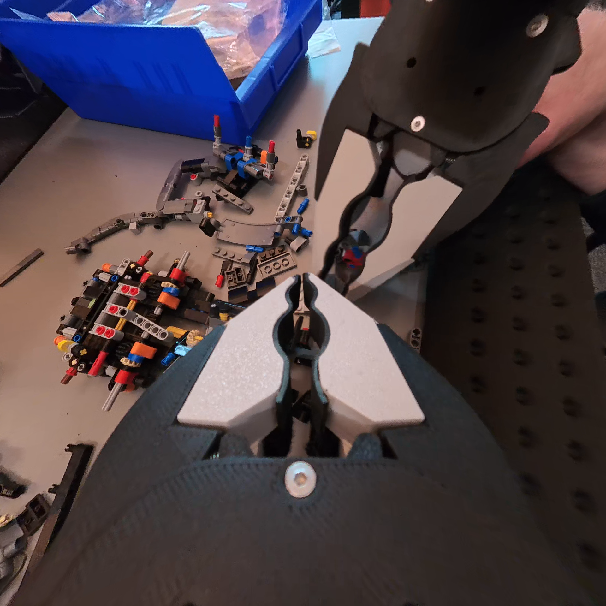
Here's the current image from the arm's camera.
> How far off is the spot at (209, 168) from whoever took this picture?
10.1 inches.
> What is the distance between the spot at (289, 167) and the spot at (209, 168), measured point to point?
3.2 inches.
> Checking: how far is the spot at (463, 244) from my camera right now?
7.2 inches.
> I want to know how far the spot at (346, 230) is from the camera.
6.5 inches.
> The spot at (368, 299) — depth?
7.8 inches.
